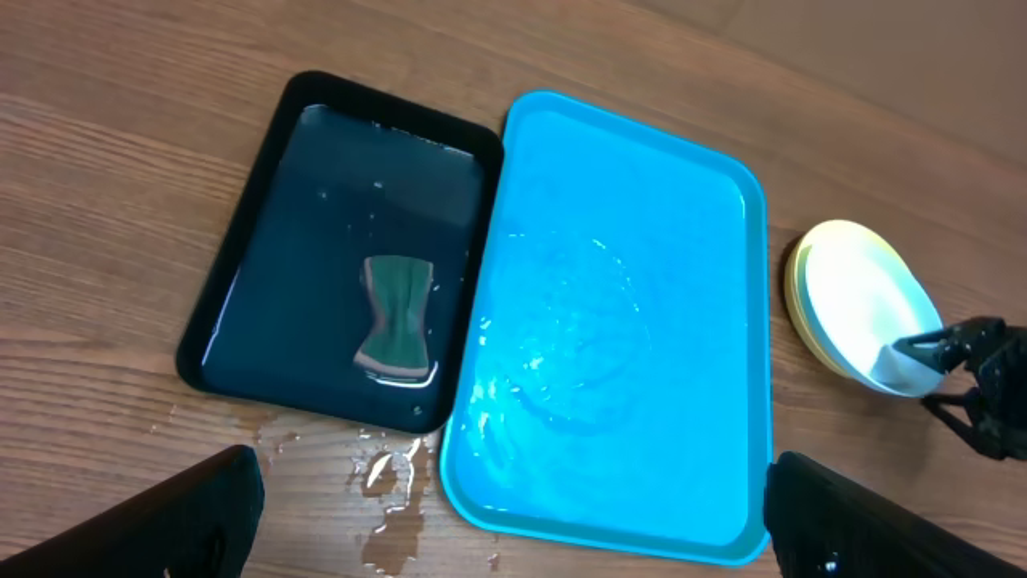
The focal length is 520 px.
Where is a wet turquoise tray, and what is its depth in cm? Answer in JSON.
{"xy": [607, 443], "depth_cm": 44.2}
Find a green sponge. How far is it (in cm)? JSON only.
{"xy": [397, 275], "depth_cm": 40.2}
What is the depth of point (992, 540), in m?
0.545
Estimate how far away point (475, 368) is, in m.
0.426
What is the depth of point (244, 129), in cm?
43.0
